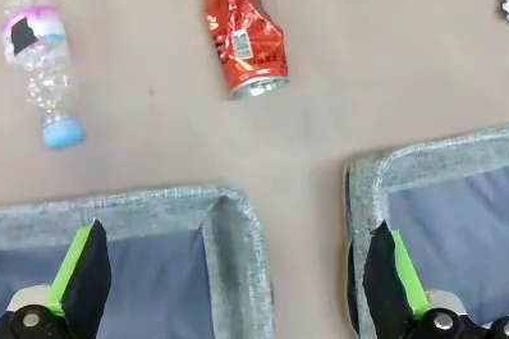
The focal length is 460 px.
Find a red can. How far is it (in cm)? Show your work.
Position in the image: (250, 42)
Edges: (210, 30), (265, 11)
Apparent size = √((265 − 210)² + (30 − 11)²) = 58 px
Real size ≈ 5.0 cm
Distance from the camera = focal length × real size / apparent size = 460 × 5.0 / 58 = 39.7 cm
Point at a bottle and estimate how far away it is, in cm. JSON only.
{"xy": [36, 46], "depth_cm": 35.2}
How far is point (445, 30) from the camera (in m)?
0.43
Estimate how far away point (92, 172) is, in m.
0.39
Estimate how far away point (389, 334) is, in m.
0.11
